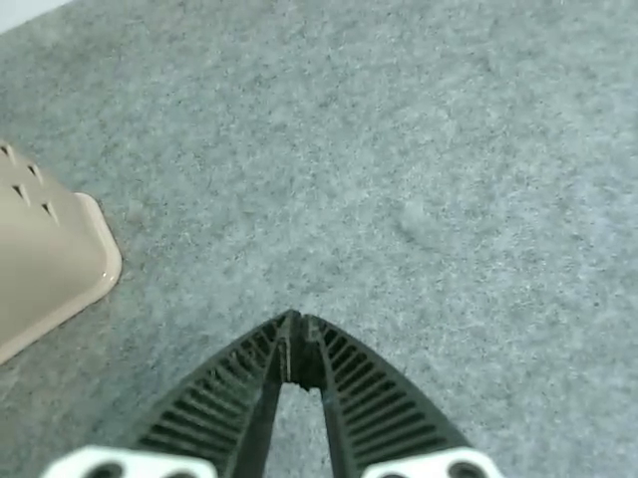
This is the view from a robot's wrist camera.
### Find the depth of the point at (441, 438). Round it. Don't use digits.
eight centimetres

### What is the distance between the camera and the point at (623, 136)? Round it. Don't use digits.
twenty-one centimetres

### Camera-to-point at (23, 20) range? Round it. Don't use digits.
thirty-five centimetres

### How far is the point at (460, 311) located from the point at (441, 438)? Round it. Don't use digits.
eleven centimetres

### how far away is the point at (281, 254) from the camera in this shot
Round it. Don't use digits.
twenty-two centimetres

